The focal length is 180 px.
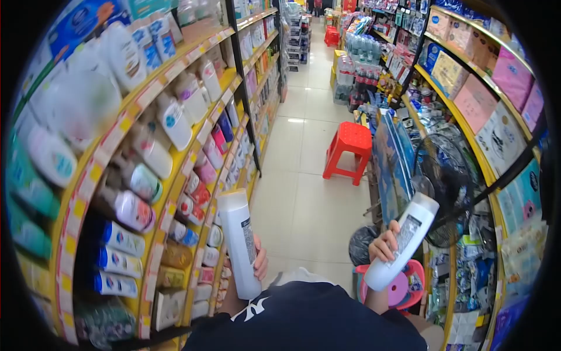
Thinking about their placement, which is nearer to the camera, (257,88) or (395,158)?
(395,158)

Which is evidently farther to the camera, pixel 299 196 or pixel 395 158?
pixel 299 196

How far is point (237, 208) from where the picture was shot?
0.27 meters

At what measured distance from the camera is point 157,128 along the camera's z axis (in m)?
0.47

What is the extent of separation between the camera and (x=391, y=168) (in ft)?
3.51

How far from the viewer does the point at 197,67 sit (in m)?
0.53

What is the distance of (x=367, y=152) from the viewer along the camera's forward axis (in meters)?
1.24

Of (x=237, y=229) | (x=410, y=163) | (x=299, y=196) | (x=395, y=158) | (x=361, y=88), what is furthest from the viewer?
(x=361, y=88)

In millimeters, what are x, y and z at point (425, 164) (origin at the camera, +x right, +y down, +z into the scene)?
(1052, -112, 961)

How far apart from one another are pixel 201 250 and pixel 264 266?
0.46m

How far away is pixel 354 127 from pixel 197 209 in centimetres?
132.0

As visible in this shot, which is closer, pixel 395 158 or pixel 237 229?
pixel 237 229

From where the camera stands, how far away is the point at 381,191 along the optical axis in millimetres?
1227

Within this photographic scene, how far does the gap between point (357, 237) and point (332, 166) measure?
0.66m

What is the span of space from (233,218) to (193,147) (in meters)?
0.40

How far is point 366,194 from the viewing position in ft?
5.11

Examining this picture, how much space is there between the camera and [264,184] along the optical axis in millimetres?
1678

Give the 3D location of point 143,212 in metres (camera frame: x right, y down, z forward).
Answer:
(-0.339, 0.081, 0.349)

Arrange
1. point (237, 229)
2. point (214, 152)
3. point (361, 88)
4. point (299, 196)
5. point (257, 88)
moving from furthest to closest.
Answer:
point (361, 88)
point (299, 196)
point (257, 88)
point (214, 152)
point (237, 229)

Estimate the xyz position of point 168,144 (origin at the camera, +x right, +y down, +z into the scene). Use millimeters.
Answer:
(-380, -120, 524)

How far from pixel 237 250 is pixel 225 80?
740 mm

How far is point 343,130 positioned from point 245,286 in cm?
135.6

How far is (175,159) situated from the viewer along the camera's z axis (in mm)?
504
